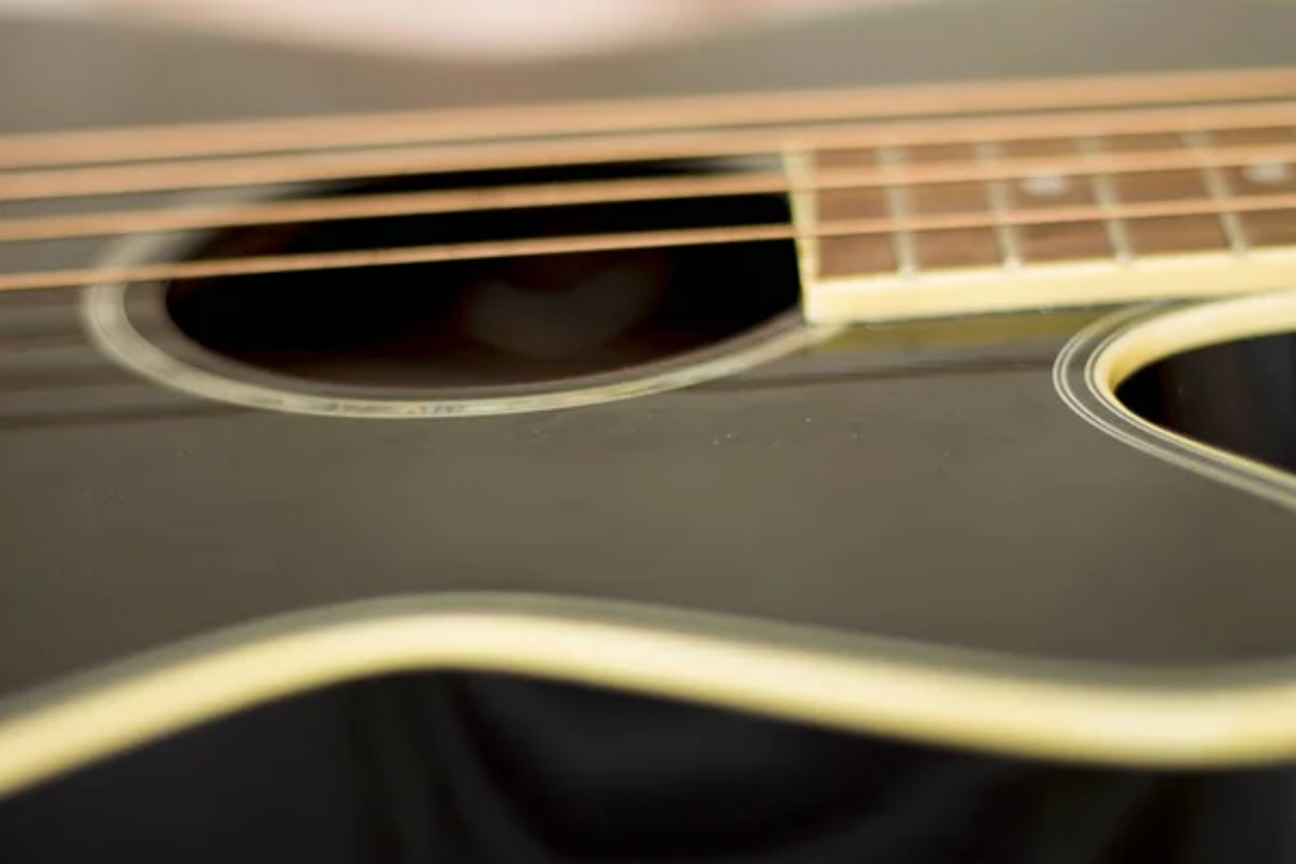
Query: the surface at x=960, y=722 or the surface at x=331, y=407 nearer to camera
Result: The surface at x=960, y=722.
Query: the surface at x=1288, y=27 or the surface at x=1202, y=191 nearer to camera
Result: The surface at x=1202, y=191.
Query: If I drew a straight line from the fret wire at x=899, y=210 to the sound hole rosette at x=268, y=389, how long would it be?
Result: Around 0.108 metres.
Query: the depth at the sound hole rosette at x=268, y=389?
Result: Around 0.337 metres.
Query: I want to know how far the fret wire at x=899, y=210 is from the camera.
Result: Around 0.363 metres.
